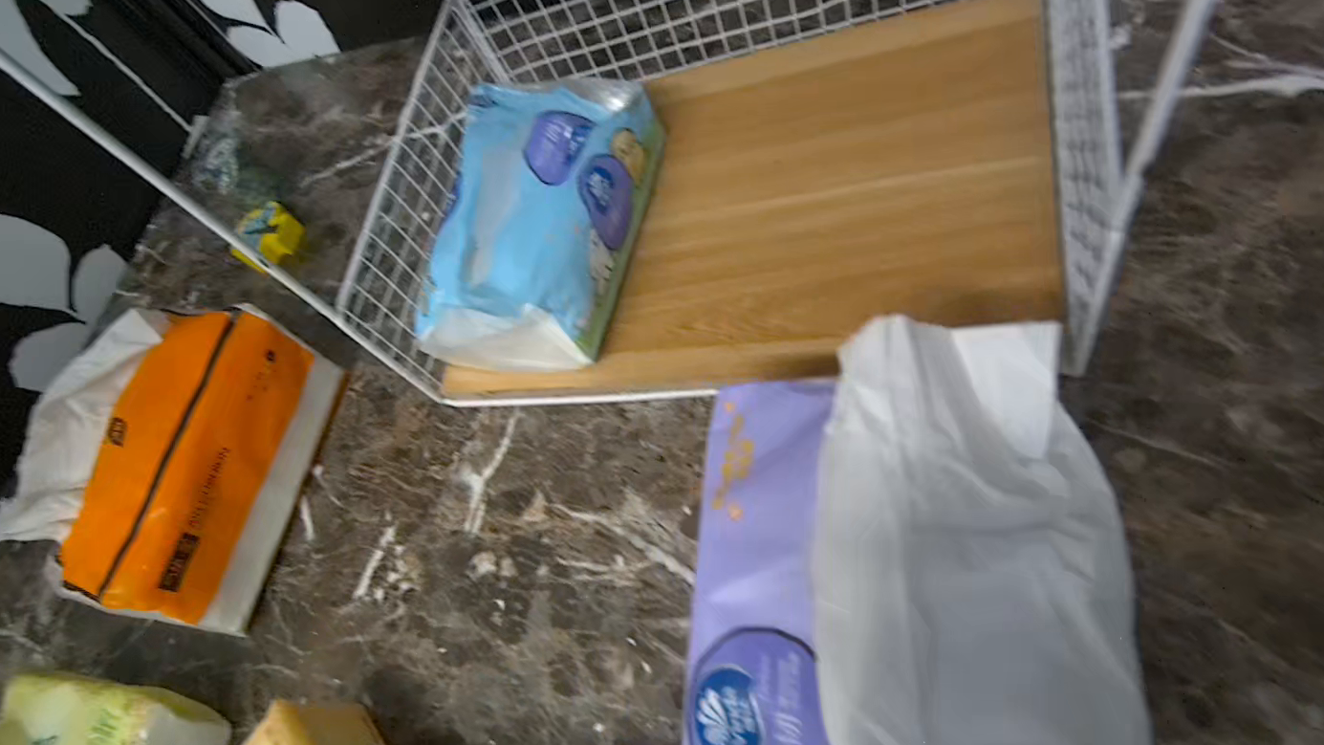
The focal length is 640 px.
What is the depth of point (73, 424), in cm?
31.6
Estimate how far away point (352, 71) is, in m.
0.55
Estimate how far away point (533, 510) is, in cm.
31.4
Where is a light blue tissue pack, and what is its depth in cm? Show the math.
Position in the image: (561, 147)
Edge pixels: (452, 199), (633, 245)
Size in the image = √((633 - 452)² + (245 - 199)²) = 187 px
Physical size ≈ 9.0 cm
Depth = focal length · physical size / size in the image = 640 · 9.0 / 187 = 30.8 cm
